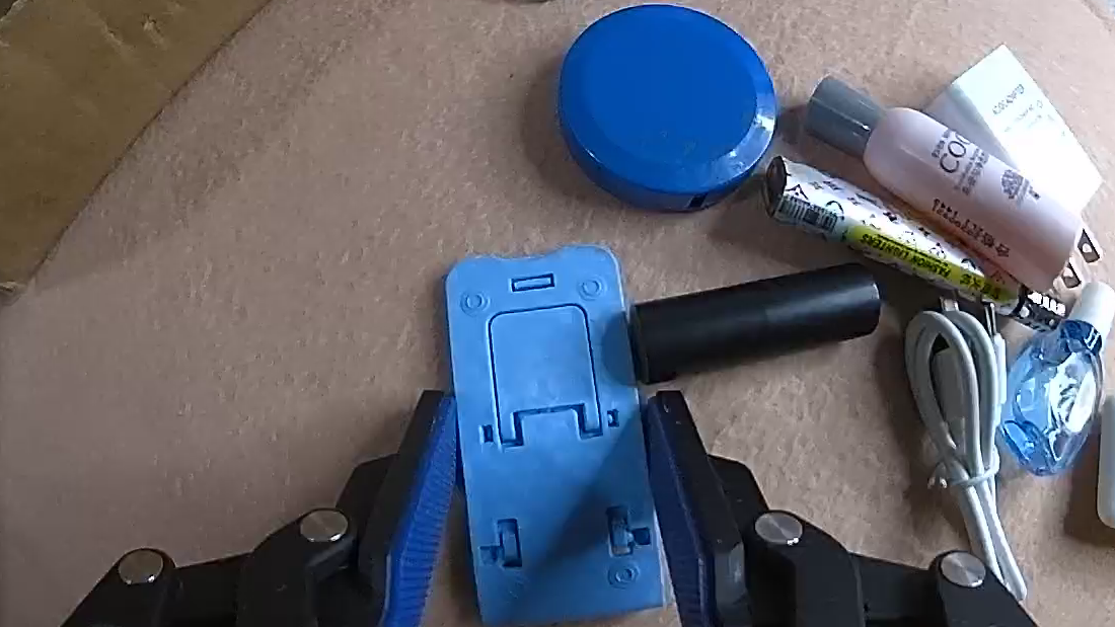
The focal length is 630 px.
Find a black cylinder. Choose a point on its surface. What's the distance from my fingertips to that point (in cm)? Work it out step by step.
Where the fingertips would meet: pixel (554, 420), depth ≈ 12.9 cm
Black cylinder: pixel (755, 321), depth ≈ 11.7 cm
Ahead = object depth - fingertip depth = 11.7 - 12.9 = -1.2 cm
Right of the fingertips ≈ 3.9 cm
Down from the fingertips ≈ -2.2 cm
Total distance = √(ahead² + right² + down²) = √((-1.2)² + 3.9² + (-2.2)²) = 4.6 cm
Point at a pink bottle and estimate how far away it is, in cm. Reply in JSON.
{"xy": [953, 179], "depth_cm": 11.3}
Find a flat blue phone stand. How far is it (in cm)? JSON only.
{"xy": [547, 438], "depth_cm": 11.8}
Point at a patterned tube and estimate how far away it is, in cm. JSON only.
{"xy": [882, 240], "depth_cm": 11.8}
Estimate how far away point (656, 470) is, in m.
0.106
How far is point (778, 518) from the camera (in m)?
0.077
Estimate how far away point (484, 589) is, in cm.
10.9
